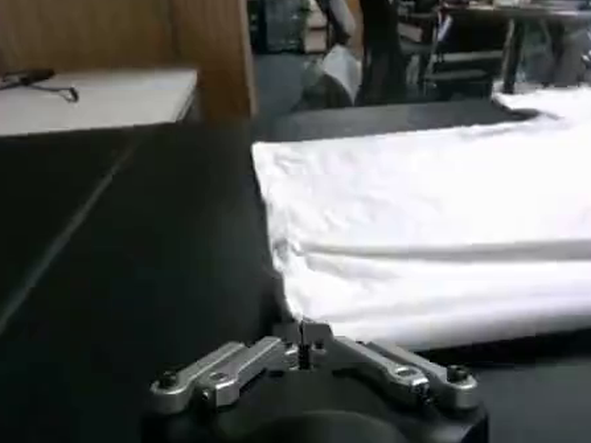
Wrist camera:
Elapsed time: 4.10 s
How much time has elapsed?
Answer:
The elapsed time is 4.10 s.
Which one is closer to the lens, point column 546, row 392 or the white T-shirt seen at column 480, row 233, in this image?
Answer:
point column 546, row 392
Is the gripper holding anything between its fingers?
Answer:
No, the fingers are closed together and don't appear to be holding anything.
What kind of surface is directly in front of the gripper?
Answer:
A black tabletop
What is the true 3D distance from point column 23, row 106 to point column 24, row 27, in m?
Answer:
0.540
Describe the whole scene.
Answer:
A gripper with silver and black fingers is in front of a black surface with a piece of white fabric lying on it. To the left is a white surface with a dark object on it, next to brown wood-like panels. The background is a cluttered room with furniture.
